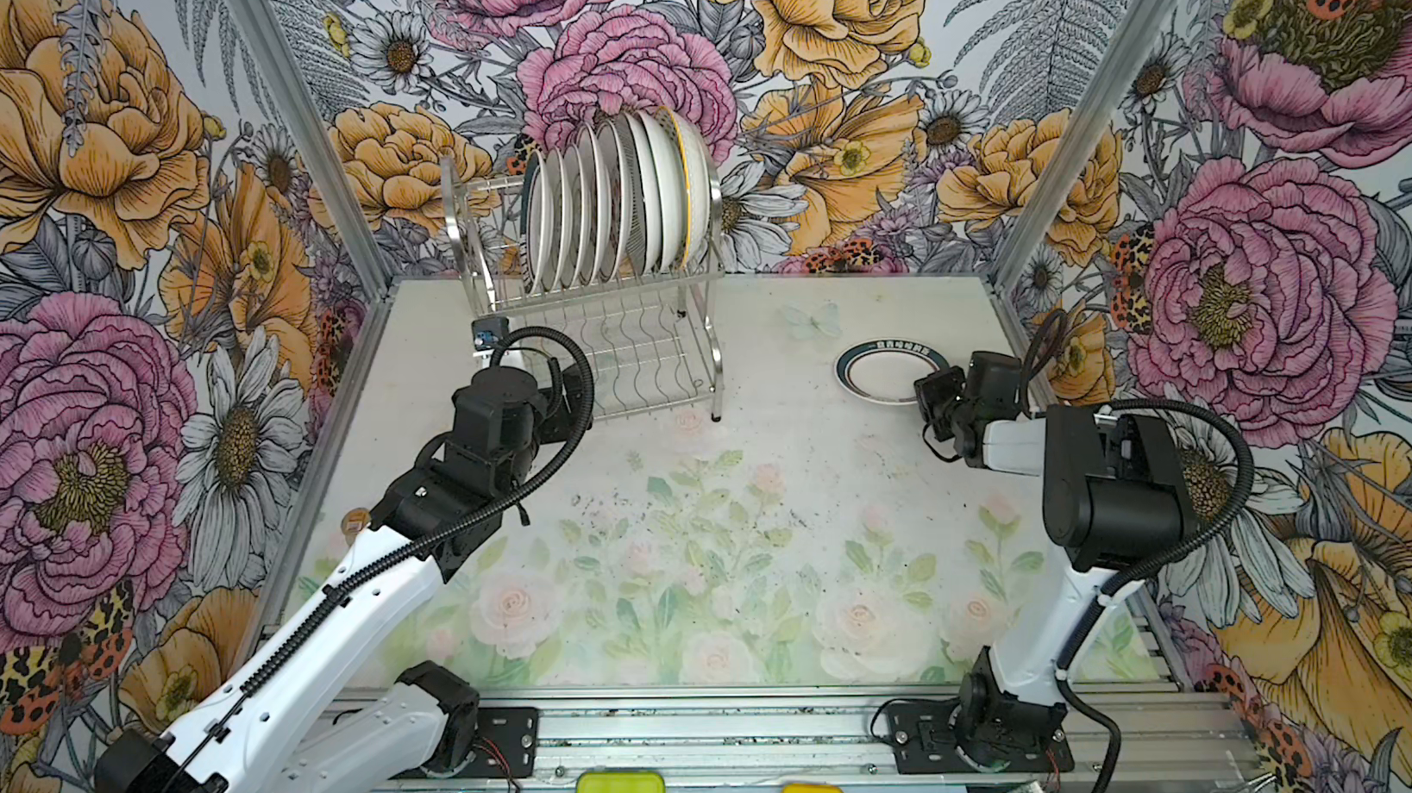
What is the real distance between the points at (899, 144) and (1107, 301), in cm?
39.7
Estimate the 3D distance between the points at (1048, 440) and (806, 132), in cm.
63.2
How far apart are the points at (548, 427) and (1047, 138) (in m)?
0.928
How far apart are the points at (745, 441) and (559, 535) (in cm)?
31.3
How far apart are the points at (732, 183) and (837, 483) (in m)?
0.521
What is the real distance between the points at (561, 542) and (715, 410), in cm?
30.5
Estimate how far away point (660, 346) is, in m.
1.072
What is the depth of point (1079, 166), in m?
1.051
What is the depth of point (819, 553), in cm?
90.2
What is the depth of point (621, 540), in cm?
91.4
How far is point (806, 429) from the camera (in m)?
1.040
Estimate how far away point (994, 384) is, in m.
0.822
